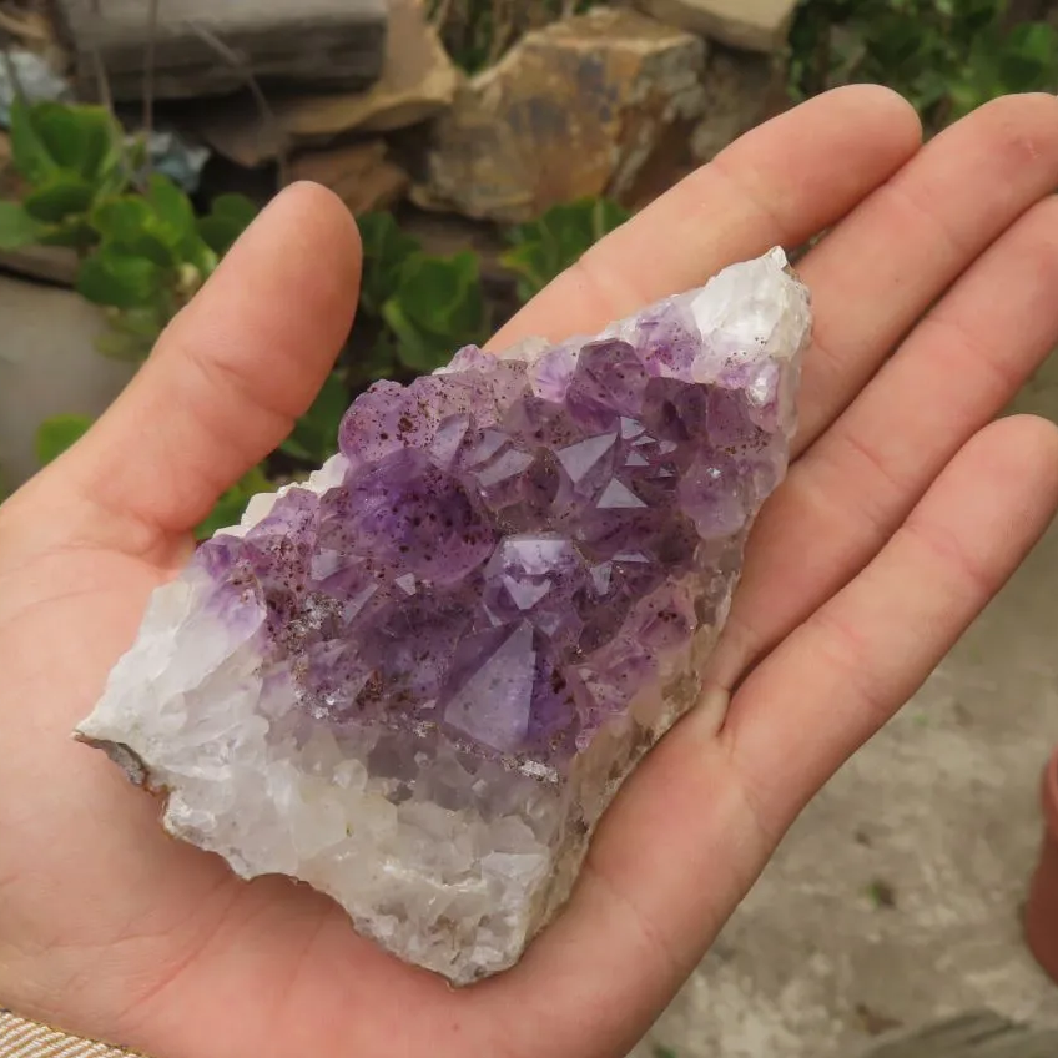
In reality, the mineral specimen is 5.5 cm wide.
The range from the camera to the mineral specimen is 25.0 cm.
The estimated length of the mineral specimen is 10.3 cm.
